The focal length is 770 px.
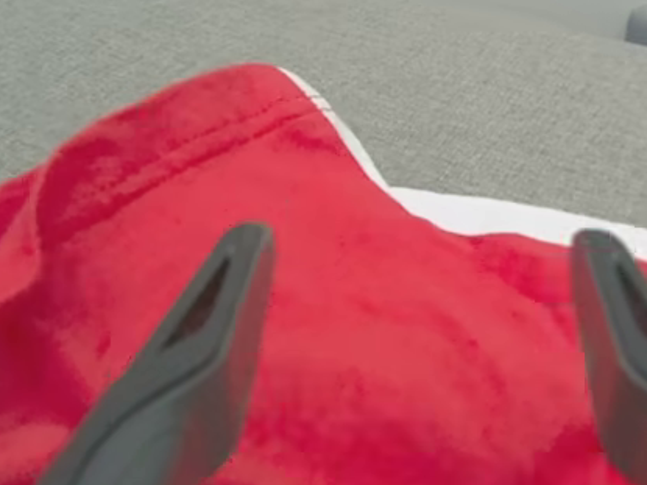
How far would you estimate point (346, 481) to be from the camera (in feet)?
0.528

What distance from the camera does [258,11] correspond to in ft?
1.162

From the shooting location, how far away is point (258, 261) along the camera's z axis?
100 mm

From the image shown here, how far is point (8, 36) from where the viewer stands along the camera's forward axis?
0.344 metres

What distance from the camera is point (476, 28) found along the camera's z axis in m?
0.335

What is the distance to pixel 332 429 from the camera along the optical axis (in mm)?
163

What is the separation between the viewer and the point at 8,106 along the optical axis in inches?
11.78

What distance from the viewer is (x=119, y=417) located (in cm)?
8.0
